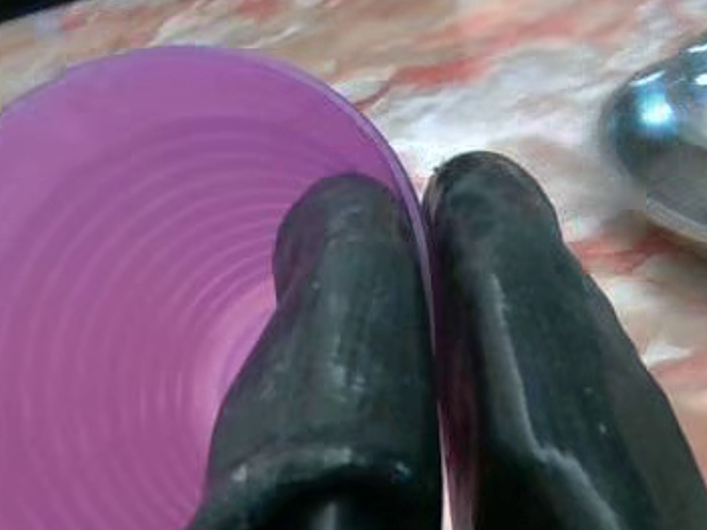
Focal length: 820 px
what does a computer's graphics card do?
It handles the calculations that draw images on the screen.
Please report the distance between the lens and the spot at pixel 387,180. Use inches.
Roughly 4.1 inches from the viewpoint.
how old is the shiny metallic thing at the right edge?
Can't tell from a photo.
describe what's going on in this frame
Two dark gripper fingers are closed around the rim of a purple, round, ridged container, one finger inside and one outside. It's over a surface with a marbled pattern in white, pink and reddish tones. A shiny, rounded metallic object is partly visible at the right edge.
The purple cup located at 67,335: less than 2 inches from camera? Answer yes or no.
No.
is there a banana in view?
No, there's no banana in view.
